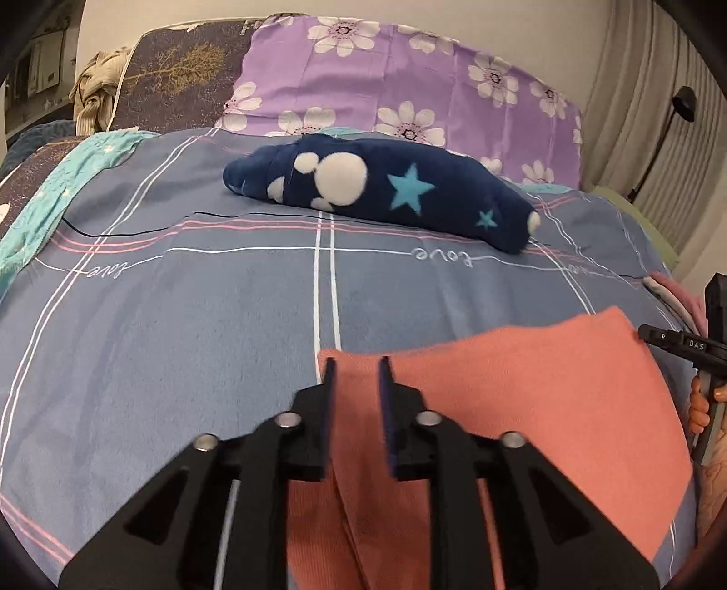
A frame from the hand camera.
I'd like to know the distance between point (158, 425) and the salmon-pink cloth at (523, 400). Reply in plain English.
The straight-line distance between point (158, 425) and the salmon-pink cloth at (523, 400) is 8.5 inches.
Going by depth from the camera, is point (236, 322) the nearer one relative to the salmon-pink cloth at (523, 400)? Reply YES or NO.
NO.
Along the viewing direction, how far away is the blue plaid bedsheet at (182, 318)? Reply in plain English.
The scene depth at the blue plaid bedsheet at (182, 318) is 6.6 inches.
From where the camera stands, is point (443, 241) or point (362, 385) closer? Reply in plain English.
Of the two, point (443, 241) and point (362, 385), the one nearest the camera is point (362, 385).
